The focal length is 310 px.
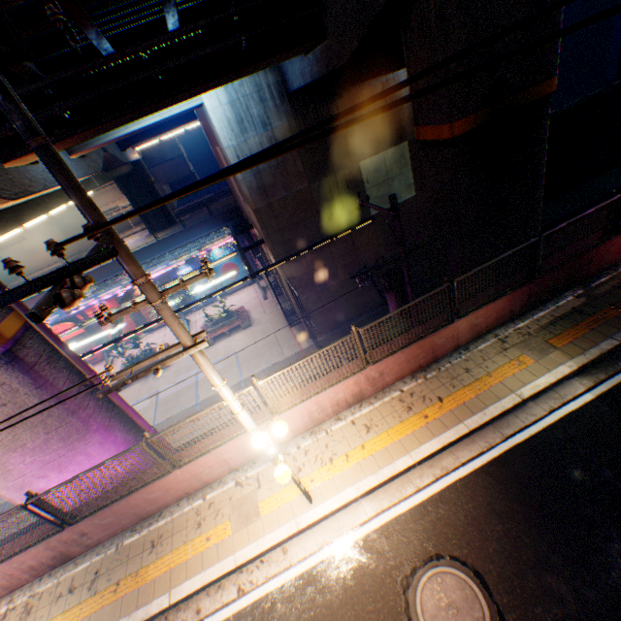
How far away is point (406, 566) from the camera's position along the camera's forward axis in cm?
541

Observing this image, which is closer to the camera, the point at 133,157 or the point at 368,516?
the point at 368,516

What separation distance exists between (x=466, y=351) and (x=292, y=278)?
1168 centimetres

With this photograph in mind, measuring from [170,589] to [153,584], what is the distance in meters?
0.45

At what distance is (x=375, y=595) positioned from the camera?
17.2 feet

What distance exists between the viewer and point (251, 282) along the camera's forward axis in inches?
1192

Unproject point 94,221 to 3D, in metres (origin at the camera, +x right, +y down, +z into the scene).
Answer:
(-2.67, -1.10, 3.85)

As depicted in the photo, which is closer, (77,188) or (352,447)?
(77,188)

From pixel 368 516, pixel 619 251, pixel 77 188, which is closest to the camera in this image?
pixel 77 188

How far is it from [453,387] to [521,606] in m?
3.92

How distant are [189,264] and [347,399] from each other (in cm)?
2371

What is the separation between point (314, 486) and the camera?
268 inches

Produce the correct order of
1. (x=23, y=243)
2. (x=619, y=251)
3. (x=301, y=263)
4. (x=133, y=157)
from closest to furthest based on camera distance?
(x=619, y=251) → (x=301, y=263) → (x=133, y=157) → (x=23, y=243)

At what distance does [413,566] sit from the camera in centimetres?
538

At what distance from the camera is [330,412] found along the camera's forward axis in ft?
26.0

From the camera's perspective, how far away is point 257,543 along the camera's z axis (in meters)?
6.28

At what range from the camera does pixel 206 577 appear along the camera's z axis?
20.0 feet

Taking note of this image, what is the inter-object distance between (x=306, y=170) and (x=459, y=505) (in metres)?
15.0

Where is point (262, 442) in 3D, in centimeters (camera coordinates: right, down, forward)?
(-88, 243, 569)

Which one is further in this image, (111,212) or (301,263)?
(111,212)

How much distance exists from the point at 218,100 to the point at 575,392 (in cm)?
1596

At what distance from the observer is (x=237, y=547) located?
6348 mm

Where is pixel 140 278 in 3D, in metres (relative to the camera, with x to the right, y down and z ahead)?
(-2.37, -0.44, 4.32)
